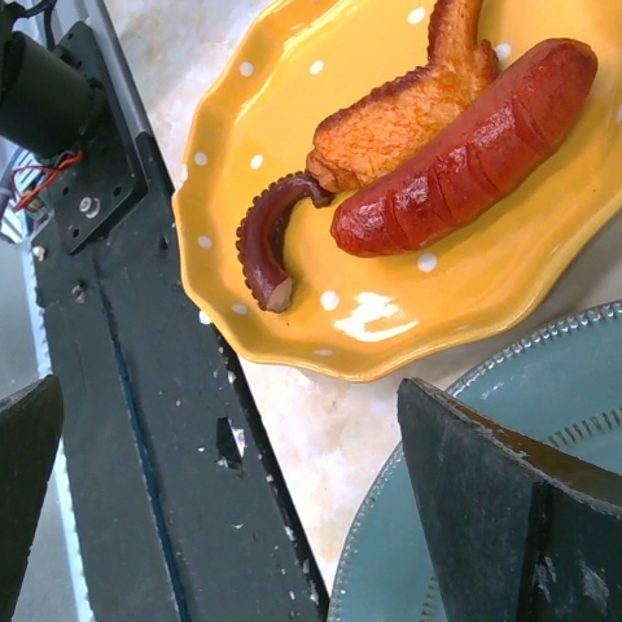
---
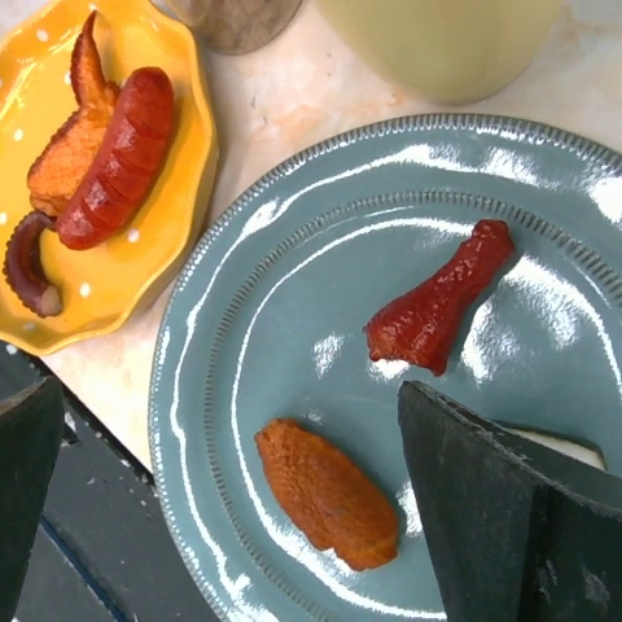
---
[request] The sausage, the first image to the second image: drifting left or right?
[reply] left
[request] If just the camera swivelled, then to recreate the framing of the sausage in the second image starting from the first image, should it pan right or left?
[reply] right
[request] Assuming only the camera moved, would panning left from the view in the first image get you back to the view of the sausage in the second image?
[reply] no
